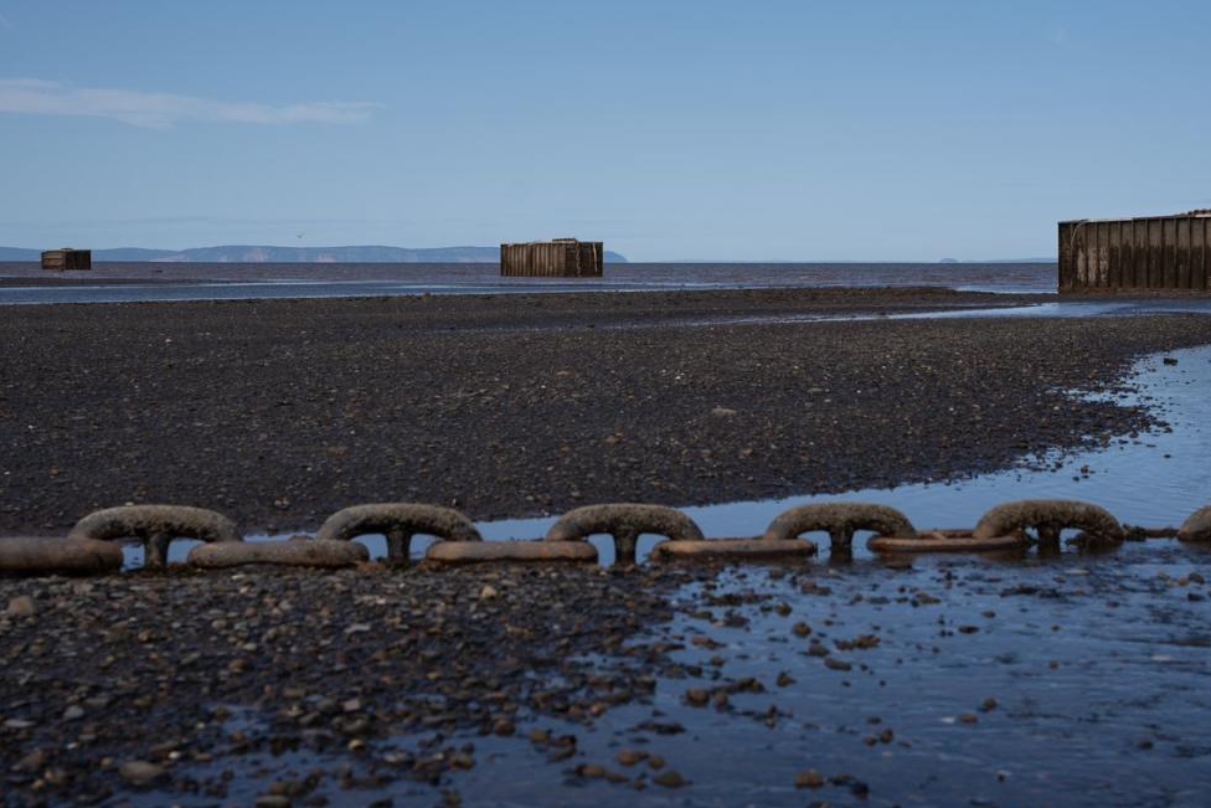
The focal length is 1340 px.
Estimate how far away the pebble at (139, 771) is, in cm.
443.8
